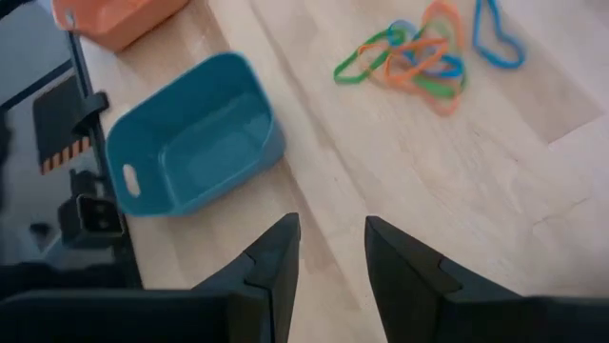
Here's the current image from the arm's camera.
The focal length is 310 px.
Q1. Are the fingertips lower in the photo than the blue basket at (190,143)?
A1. yes

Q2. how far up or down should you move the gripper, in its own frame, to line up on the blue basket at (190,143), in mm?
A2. down 28

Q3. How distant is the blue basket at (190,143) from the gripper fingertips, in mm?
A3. 257

